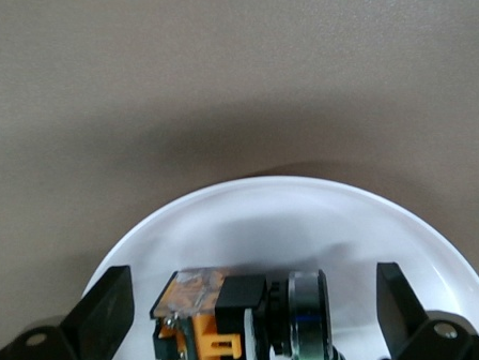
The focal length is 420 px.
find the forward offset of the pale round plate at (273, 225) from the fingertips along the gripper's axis The pale round plate at (273, 225): 14mm.
